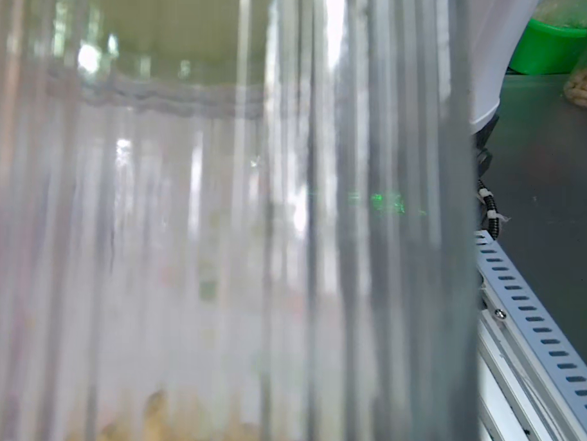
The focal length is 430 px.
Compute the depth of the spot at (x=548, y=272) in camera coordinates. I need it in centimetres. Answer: 55.7 centimetres
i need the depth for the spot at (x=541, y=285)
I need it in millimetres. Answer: 542 millimetres
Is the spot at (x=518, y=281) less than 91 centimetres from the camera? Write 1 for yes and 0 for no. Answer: 1
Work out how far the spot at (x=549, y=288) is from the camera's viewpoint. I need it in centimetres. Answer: 54.3 centimetres
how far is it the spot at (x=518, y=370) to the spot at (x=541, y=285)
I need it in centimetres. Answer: 11.2 centimetres
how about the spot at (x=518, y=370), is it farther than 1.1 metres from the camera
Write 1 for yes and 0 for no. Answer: 0
